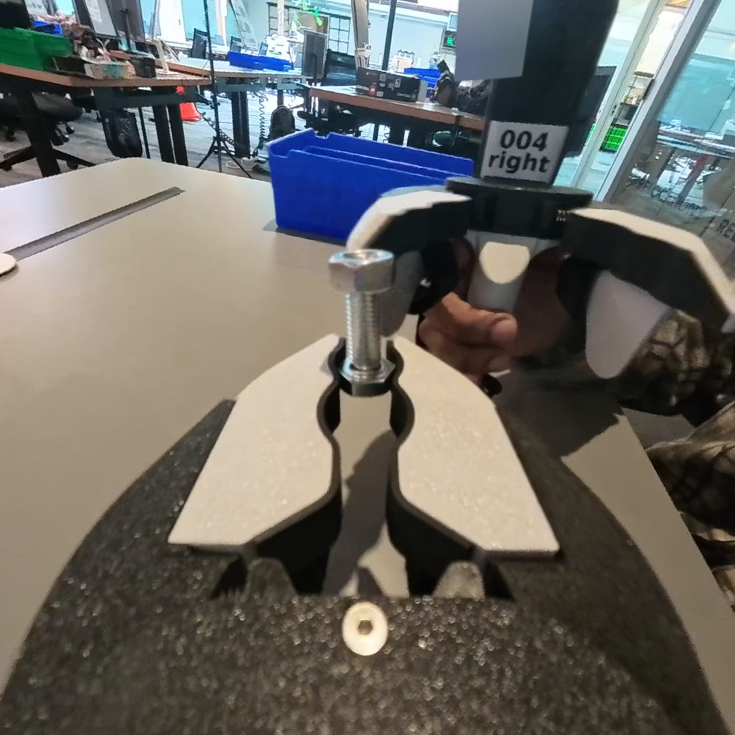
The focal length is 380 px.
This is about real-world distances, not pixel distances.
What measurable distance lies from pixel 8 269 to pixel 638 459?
0.562 m

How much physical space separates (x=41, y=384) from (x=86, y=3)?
3581 mm

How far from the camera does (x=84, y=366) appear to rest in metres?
0.272

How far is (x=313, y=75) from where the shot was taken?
137.07 inches

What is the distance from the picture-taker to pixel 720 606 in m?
0.199

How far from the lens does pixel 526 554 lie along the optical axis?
0.205ft

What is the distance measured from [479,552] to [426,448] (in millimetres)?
24

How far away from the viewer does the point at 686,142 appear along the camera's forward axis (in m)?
3.087

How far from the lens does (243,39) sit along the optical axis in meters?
3.841

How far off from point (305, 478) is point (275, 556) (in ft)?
0.049

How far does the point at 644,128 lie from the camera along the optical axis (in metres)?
3.263

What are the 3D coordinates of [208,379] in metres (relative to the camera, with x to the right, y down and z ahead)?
(-0.118, 0.009, 0.280)

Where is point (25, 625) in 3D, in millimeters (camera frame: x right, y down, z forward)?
(-139, 105, 153)

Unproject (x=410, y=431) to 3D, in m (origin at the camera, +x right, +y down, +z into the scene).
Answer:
(0.010, 0.015, 0.087)

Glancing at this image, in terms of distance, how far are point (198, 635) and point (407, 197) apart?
152 millimetres

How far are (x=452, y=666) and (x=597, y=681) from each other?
0.017m

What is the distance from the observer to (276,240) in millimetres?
508

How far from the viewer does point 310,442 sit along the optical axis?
83mm
